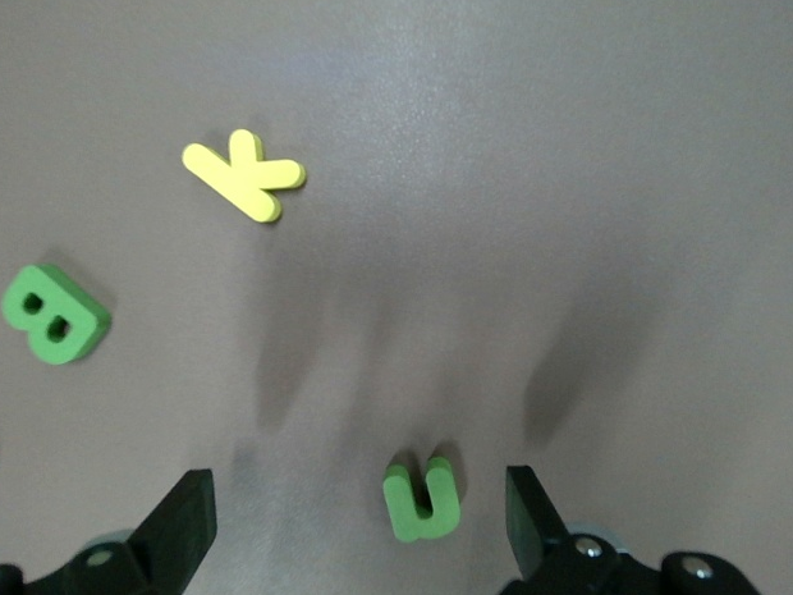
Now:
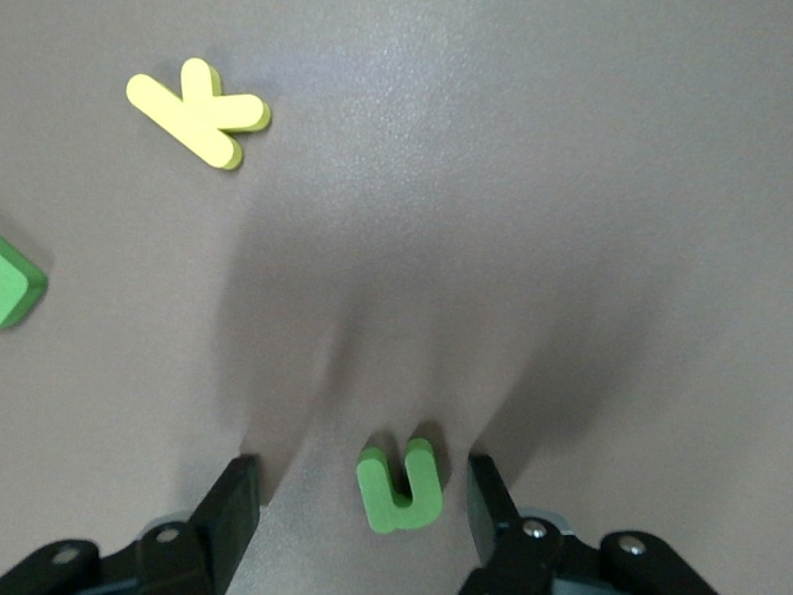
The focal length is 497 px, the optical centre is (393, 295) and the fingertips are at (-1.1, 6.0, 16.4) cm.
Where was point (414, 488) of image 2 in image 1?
[434, 502]
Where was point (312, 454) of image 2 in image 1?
[343, 470]
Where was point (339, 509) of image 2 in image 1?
[367, 520]
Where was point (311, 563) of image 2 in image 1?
[342, 568]
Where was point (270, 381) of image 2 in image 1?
[305, 405]
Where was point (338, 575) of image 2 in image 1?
[366, 579]
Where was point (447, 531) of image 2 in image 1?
[464, 540]
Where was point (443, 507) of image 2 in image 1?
[461, 518]
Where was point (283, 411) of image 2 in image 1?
[316, 429]
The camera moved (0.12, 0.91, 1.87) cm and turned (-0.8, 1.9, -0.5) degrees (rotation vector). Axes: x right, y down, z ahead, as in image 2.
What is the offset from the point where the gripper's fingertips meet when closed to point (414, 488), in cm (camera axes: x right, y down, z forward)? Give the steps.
Match in image 1: (434, 502)
Lens distortion: small
With the camera's turn undone = (434, 502) rotated by (0.8, -1.9, 0.5) degrees = (415, 494)
Shift in y = 494 - 488 = 6 px, too small to triangulate
Estimated depth ≈ 14.3 cm
Right of the camera = (x - centre x) · depth / focal length = (414 - 393) · 14.3 / 497 = 0.6 cm
Down from the camera = (y - centre y) · depth / focal length = (488 - 295) · 14.3 / 497 = 5.6 cm
Offset = (right, down, depth) - fingertips = (0.6, 5.6, 14.3) - (-1.1, 6.0, 16.4) = (1.7, -0.4, -2.1) cm
Between the fingers? yes
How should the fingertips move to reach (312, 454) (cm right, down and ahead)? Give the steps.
Match in image 1: (343, 470)
Lens distortion: small
With the camera's turn undone = (343, 470) rotated by (0.8, -1.9, 0.5) degrees = (325, 462)
Shift in x = 325 - 312 = 13 px
Pixels from centre = 325 - 393 = -68 px
Depth = (focal length · move right - pixels from centre · move ahead) / shift = (497 · 0.12 - (-68) · 1.87) / 13 = (59.64 - (-127.16)) / 13 = 186.8 / 13 = 14.4 cm
Right of the camera = (x - centre x) · depth / focal length = (312 - 393) · 14.4 / 497 = -2.3 cm
Down from the camera = (y - centre y) · depth / focal length = (454 - 295) · 14.4 / 497 = 4.6 cm
Offset = (right, down, depth) - fingertips = (-2.3, 4.6, 14.4) - (-1.1, 6.0, 16.4) = (-1.2, -1.4, -2.0) cm
Between the fingers? maybe
